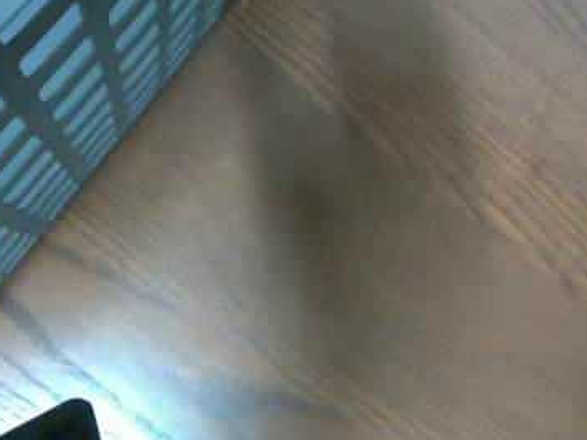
Prompt: I want to know how far pixel (91, 351) is from the camera.
A: 142.0 centimeters
B: 71.4 centimeters
C: 36.0 centimeters
D: 18.1 centimeters
Response: C

Prompt: Looking at this photo, what's the depth of pixel (559, 101)?
A: 15.7 centimeters
B: 44.6 centimeters
C: 26.5 centimeters
Response: B

Prompt: Which of pixel (229, 439) and pixel (93, 9) is the camera farther from?
A: pixel (93, 9)
B: pixel (229, 439)
Response: B

Prompt: Estimate depth: pixel (376, 38).
A: 22.6 centimeters
B: 42.9 centimeters
C: 11.9 centimeters
Response: B

Prompt: Compute the norm of the vector from pixel (255, 60) to pixel (91, 351).
A: 10.6 centimeters
B: 51.4 centimeters
C: 23.4 centimeters
Response: C

